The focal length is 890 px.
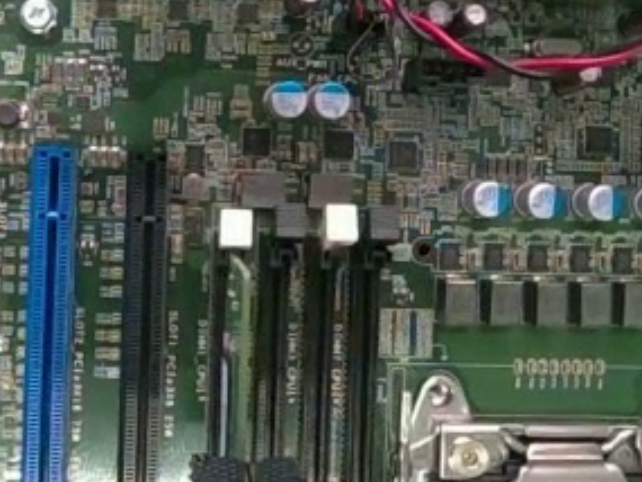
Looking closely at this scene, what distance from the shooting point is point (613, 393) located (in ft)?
0.72

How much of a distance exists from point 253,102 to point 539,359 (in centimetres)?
8.9

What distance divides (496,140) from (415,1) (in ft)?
0.12

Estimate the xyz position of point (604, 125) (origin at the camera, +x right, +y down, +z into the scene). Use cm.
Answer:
(6.6, -2.8, 21.5)

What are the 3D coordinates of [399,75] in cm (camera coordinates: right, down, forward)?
(1.8, -3.8, 20.5)

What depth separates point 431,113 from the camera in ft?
0.68

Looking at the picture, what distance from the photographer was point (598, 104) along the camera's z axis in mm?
214

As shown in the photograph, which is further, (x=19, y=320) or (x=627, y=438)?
(x=627, y=438)

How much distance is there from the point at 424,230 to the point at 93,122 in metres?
0.08

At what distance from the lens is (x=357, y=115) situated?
0.668 feet

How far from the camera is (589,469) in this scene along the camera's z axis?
0.21 m

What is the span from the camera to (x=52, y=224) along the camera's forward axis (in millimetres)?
186

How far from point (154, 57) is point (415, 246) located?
2.89 inches

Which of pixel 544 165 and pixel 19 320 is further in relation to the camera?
pixel 544 165

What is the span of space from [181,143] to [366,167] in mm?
42

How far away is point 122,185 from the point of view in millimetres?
195

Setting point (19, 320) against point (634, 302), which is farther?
point (634, 302)

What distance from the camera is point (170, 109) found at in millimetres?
195

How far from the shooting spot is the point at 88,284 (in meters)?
0.20

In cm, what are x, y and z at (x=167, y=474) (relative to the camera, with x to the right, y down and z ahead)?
(-3.5, 5.2, 20.1)

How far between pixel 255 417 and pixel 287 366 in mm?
14
